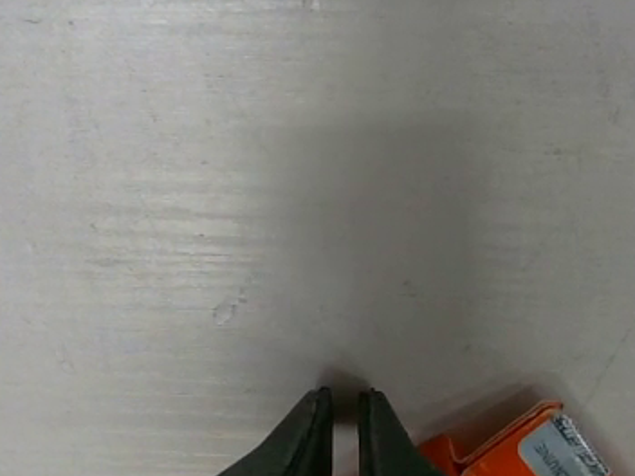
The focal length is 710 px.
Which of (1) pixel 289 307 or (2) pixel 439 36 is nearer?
(2) pixel 439 36

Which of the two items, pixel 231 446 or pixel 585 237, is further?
pixel 231 446

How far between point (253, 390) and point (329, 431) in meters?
0.02

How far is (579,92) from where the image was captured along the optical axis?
0.396ft

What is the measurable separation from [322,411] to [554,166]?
61 millimetres

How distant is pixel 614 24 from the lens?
11.6 cm

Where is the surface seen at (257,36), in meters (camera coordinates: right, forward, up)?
(-0.010, 0.122, 0.033)

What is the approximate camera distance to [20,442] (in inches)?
6.22

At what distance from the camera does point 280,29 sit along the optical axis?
121mm

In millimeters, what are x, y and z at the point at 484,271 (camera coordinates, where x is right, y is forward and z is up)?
(32, 134, -6)

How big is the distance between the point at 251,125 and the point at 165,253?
30 millimetres

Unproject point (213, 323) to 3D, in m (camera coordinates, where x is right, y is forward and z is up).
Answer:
(-0.021, 0.143, -0.017)

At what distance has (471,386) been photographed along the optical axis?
0.14 m

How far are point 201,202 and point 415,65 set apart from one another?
0.05m

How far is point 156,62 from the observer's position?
0.12 metres

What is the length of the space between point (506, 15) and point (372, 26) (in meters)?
0.02

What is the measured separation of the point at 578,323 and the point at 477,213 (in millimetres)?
32

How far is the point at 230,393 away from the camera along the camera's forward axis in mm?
149

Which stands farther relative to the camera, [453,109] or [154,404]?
[154,404]

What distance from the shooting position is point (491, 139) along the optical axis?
0.410 ft

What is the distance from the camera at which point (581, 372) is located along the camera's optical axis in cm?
14.1
